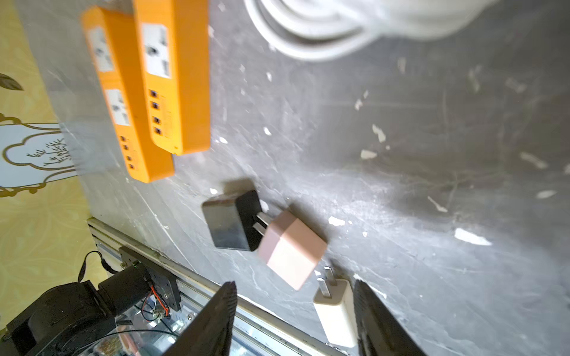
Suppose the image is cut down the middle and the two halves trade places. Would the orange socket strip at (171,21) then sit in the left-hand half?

no

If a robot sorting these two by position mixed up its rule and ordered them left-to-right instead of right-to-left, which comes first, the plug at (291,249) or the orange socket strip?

the orange socket strip

